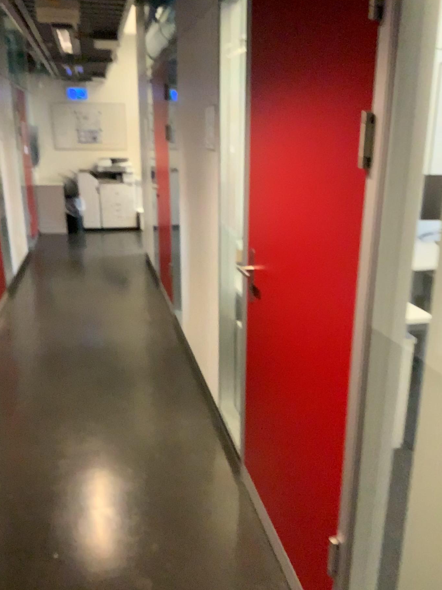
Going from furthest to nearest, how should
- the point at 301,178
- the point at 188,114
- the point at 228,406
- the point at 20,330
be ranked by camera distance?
the point at 20,330 > the point at 188,114 > the point at 228,406 > the point at 301,178

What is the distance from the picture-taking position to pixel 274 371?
1.99 m

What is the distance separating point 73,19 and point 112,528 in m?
2.83

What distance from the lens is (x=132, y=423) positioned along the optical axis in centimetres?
303

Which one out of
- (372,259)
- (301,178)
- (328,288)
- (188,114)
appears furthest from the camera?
(188,114)

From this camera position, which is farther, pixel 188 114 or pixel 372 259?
pixel 188 114

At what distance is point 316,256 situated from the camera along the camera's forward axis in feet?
5.06

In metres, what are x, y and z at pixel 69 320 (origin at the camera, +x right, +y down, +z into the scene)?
(-1.36, 0.23, 4.70)

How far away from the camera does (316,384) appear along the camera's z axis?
5.29 ft

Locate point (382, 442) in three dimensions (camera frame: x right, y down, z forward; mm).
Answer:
(402, 369, 1317)

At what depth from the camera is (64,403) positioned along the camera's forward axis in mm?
3245

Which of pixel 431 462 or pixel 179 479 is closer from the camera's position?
pixel 431 462

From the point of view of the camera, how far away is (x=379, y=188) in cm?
114

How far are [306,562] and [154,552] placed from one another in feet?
2.16

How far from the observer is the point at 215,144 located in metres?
2.79

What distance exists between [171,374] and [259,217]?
6.25ft

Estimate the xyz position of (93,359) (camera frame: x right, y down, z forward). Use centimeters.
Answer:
(-94, 48, 389)

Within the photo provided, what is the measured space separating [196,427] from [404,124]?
223 centimetres

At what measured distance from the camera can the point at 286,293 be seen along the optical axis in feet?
5.93

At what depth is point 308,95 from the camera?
1496mm

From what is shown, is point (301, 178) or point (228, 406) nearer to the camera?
point (301, 178)

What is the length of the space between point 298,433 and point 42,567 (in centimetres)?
114

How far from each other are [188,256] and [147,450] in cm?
134
